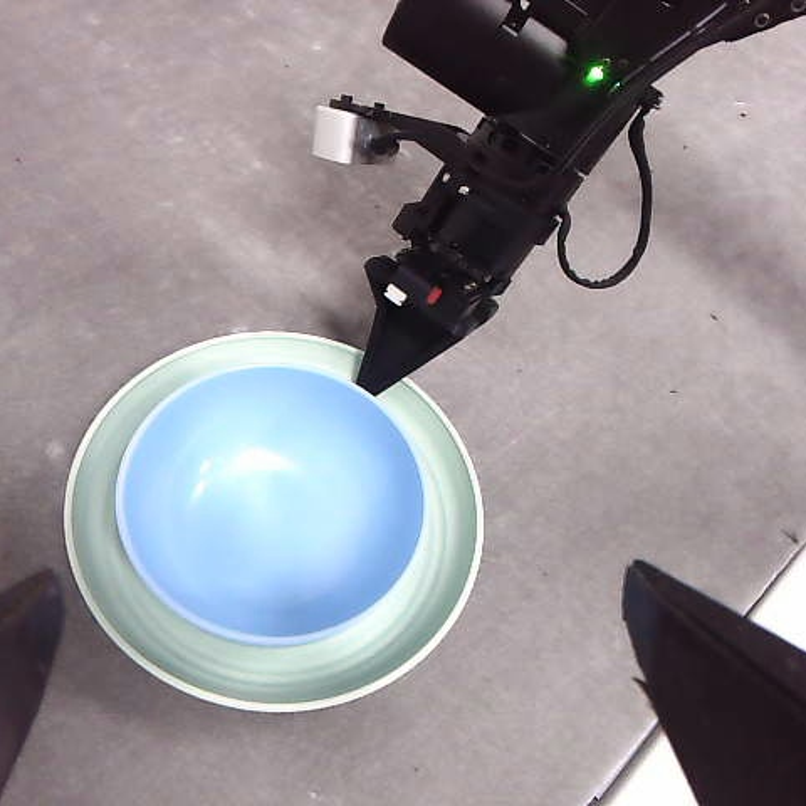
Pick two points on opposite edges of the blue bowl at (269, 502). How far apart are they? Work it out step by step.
Physical size: about 14.0 cm
Opposite edges: (116, 505), (422, 505)
Size in the image = 422 - 116 = 306 px
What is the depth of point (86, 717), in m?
0.326
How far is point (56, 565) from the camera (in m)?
0.360
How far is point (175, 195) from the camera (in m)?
0.509
